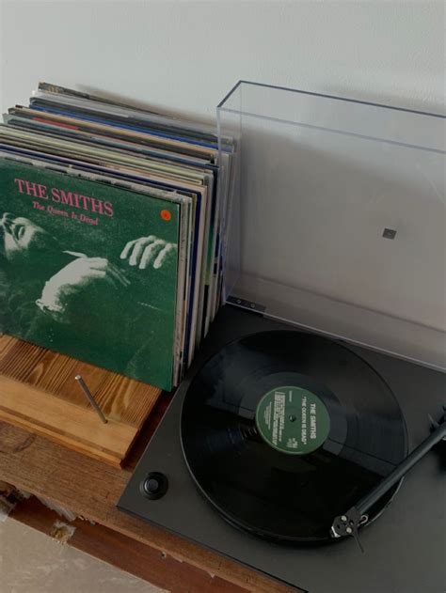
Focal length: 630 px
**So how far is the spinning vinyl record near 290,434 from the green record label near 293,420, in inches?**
0.8 inches

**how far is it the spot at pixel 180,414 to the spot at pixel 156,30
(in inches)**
Just about 19.8 inches.

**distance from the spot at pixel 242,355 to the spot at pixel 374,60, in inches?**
approx 16.7 inches

